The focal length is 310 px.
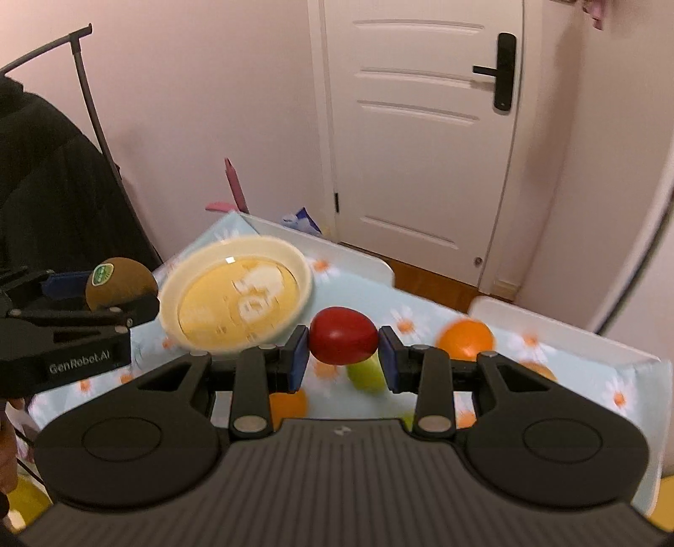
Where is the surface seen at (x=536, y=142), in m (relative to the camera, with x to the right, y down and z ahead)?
(0.674, -0.399, 0.878)

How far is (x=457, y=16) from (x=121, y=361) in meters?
1.179

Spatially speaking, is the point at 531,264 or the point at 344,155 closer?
the point at 531,264

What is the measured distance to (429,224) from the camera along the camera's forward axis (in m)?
1.348

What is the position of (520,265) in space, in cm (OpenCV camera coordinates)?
(77.2, 3.0, 119.6)

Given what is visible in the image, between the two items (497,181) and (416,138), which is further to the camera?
(416,138)

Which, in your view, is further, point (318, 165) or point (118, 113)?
point (318, 165)

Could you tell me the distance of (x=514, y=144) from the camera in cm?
93.0

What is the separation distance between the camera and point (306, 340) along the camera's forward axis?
129 millimetres

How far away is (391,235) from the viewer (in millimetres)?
1498

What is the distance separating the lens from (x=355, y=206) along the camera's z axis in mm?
1512

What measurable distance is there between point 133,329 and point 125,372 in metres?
0.070

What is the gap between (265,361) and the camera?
3.52 inches

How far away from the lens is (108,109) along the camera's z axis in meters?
0.555

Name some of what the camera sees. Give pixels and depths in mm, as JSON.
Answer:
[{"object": "kiwi", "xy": [120, 282], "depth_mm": 166}, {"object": "small red tomato", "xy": [343, 341], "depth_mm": 128}, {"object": "dish", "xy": [236, 303], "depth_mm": 382}]

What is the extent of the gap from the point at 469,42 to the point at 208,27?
2.737ft

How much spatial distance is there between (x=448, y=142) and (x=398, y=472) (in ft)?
3.932

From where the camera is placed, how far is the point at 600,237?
377mm
